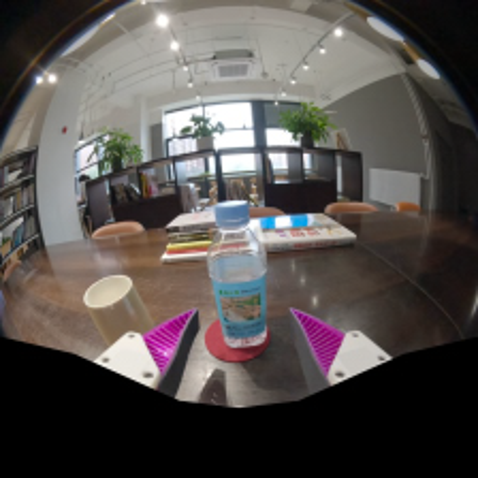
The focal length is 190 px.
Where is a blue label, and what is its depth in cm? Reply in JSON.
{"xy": [242, 306], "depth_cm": 18.0}
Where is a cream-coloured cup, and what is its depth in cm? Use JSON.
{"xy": [114, 304], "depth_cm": 16.9}
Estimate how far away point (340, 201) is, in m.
1.69
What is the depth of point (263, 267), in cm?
18.1
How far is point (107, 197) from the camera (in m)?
1.90
